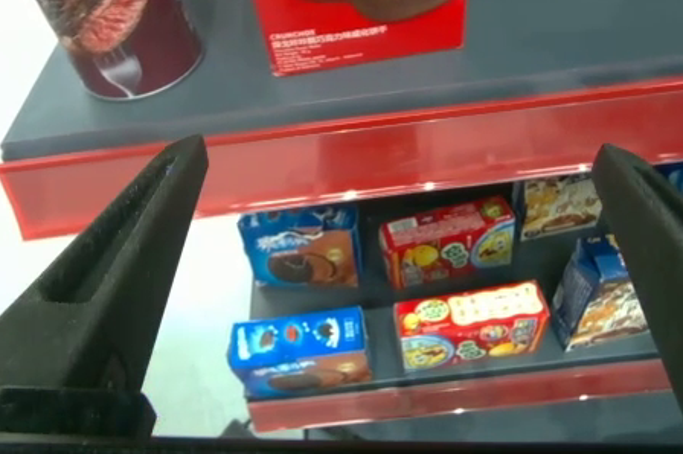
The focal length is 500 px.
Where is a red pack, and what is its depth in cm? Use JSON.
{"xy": [448, 241], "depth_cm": 56.3}
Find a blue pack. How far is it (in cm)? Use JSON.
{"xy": [296, 354], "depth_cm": 48.9}
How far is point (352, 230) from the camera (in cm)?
56.9
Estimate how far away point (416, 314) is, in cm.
50.1
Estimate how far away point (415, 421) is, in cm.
56.0
